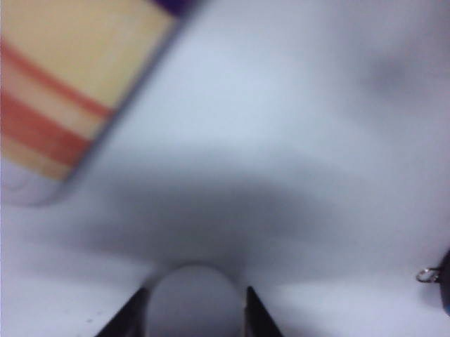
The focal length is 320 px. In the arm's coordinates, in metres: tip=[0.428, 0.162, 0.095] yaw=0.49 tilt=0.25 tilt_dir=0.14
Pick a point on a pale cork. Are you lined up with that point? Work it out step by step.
Pale cork: pixel (194, 298)
Spot straight below the gripper: (199, 291)
Gap right in the image ≈ -0.002 m
Gap up in the image ≈ 0.005 m, after correcting for the viewing angle (in raw pixels, the point is below the landing spot)
Image right, in the arm's axes = (cos(yaw), sin(yaw)) = (cos(0.49), sin(0.49)) = (0.882, 0.471)
Image up, in the arm's axes = (-sin(yaw), cos(yaw)) = (-0.471, 0.882)
Move = gap right * image right + gap up * image up = -0.002 * (0.882, 0.471) + 0.005 * (-0.471, 0.882) = (-0.004, 0.003) m
New position = tip + move = (0.428, 0.162) + (-0.004, 0.003) = (0.424, 0.165) m
Distance to move = sqrt((-0.004)^2 + 0.003^2) = 0.005 m
Lined up (within 0.02 m)? 0.005 < 0.02, so yes
